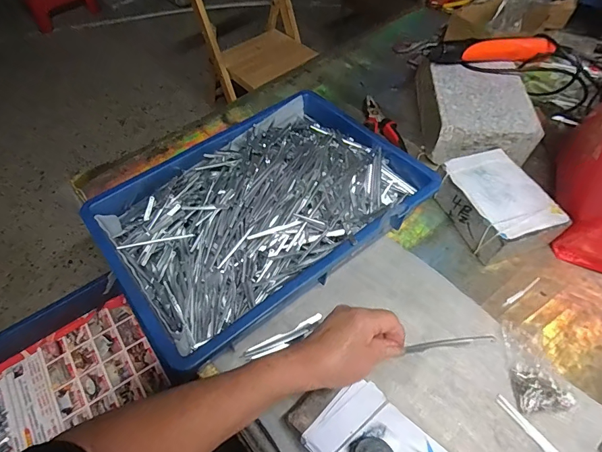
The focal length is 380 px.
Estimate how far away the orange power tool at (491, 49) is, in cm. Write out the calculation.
Opposite edges: (427, 53), (558, 47)
Actual size across the line of sight ≈ 22.5 cm
Size in pixels = √((558 - 427)² + (53 - 47)²) = 131 px
Depth = focal length · actual size / size in pixels = 380 · 22.5 / 131 = 65.3 cm
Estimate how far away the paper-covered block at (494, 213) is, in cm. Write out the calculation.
Opposite edges: (453, 158), (533, 250)
Actual size across the line of sight ≈ 17.6 cm
Size in pixels = √((533 - 453)² + (250 - 158)²) = 122 px
Depth = focal length · actual size / size in pixels = 380 · 17.6 / 122 = 54.8 cm
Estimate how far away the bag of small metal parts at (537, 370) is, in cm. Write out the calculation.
Opposite edges: (507, 323), (550, 412)
Actual size across the line of sight ≈ 11.2 cm
Size in pixels = √((550 - 507)² + (412 - 323)²) = 99 px
Depth = focal length · actual size / size in pixels = 380 · 11.2 / 99 = 43.0 cm
